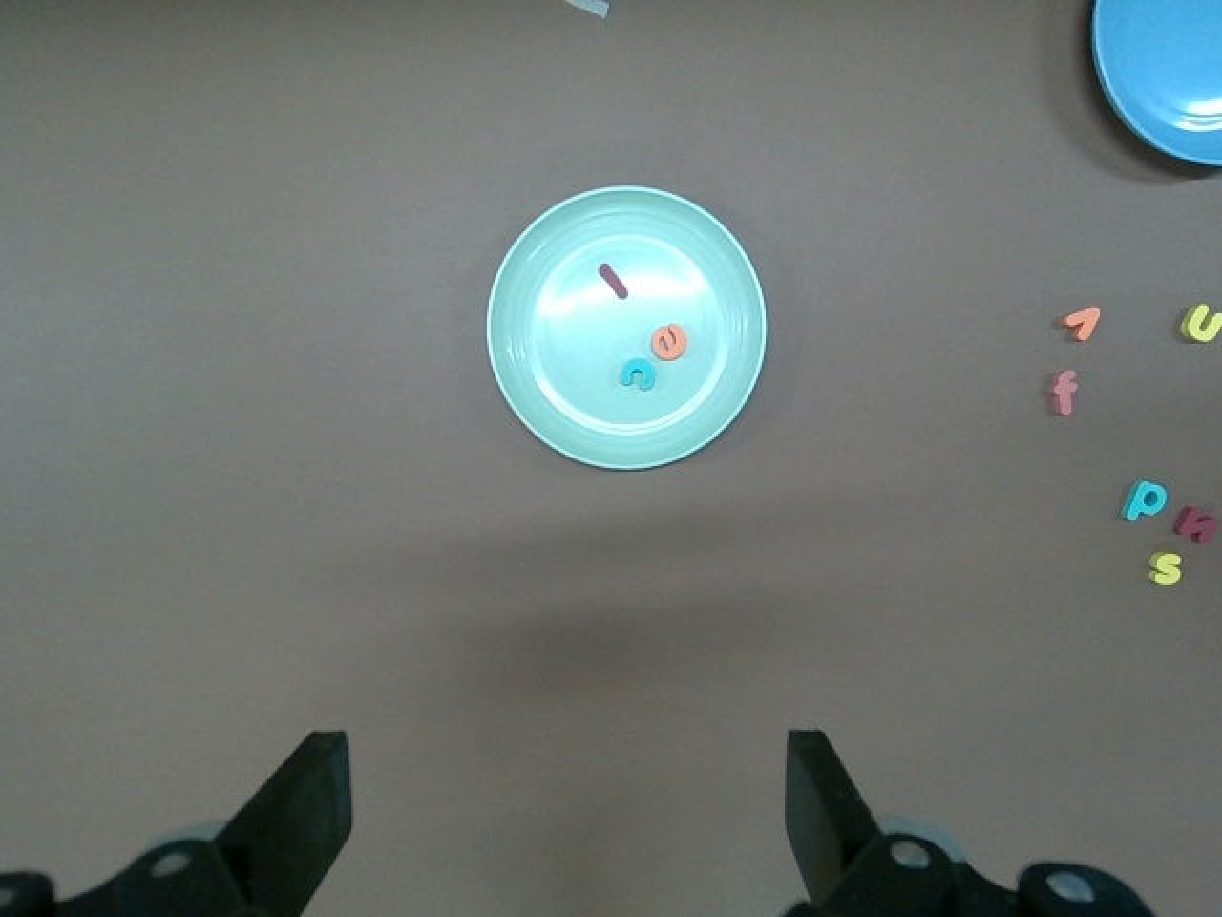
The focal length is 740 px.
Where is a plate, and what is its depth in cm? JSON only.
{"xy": [625, 304], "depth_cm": 53.8}
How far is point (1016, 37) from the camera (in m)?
0.525
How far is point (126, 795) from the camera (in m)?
0.589
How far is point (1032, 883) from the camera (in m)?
0.098
